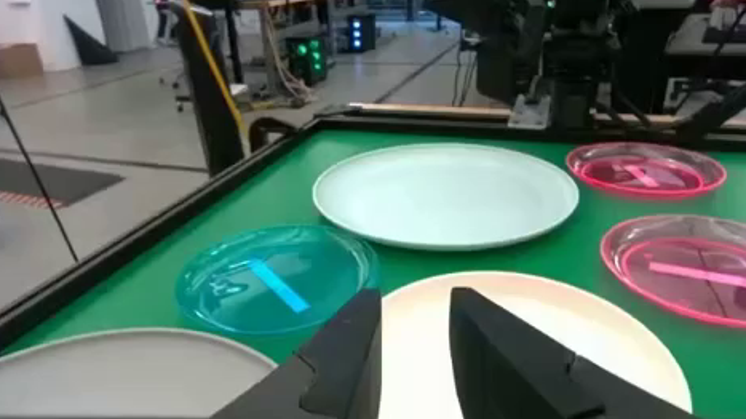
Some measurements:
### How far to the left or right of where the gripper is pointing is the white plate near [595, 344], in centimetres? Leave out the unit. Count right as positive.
13.1

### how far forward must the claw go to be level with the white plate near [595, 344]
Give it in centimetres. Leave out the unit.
18.0

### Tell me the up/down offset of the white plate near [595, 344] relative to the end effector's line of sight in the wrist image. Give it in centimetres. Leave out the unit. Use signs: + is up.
-12.1

